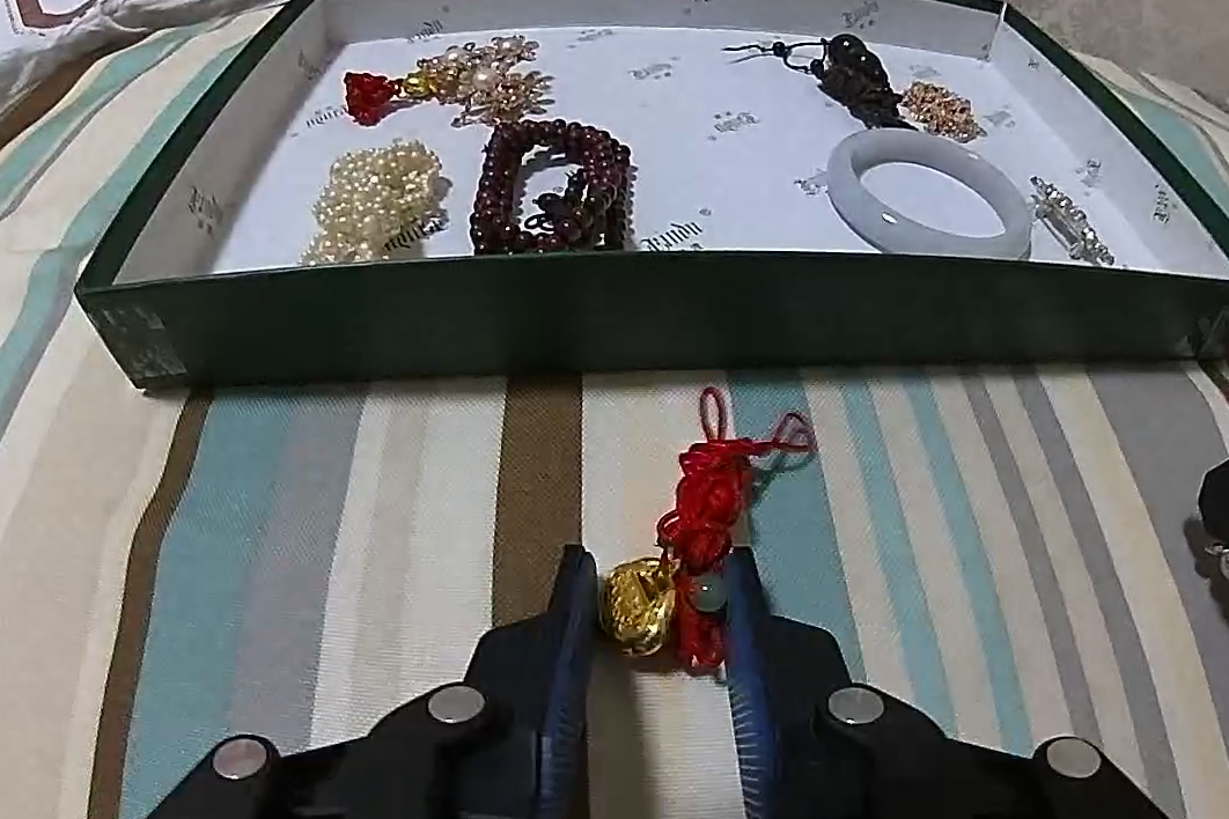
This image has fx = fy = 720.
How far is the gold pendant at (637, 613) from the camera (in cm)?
12.6
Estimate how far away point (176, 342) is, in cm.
13.7
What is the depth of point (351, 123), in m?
0.23
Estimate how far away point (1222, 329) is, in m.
0.17
